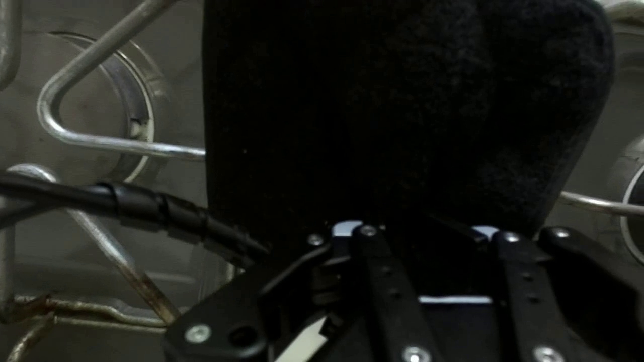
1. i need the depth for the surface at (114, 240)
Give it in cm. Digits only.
18.7
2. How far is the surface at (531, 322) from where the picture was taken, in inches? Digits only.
3.1
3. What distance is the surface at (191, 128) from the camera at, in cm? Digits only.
22.6
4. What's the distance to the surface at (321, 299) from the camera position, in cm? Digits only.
11.9
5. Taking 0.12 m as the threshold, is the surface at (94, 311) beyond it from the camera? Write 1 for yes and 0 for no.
1
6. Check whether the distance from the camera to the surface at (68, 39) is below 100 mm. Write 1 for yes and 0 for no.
0
